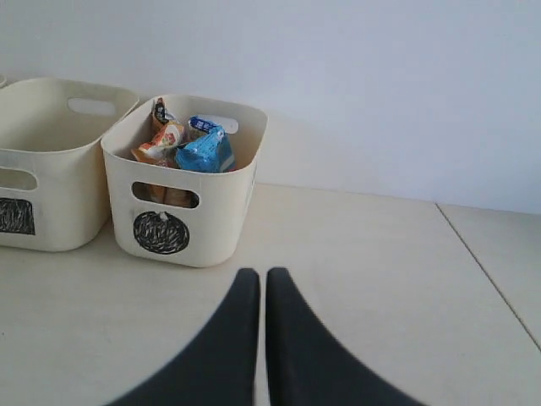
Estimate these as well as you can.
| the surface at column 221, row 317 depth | 0.087 m |
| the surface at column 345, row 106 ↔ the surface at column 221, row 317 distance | 0.609 m |
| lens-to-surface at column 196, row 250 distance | 0.501 m |
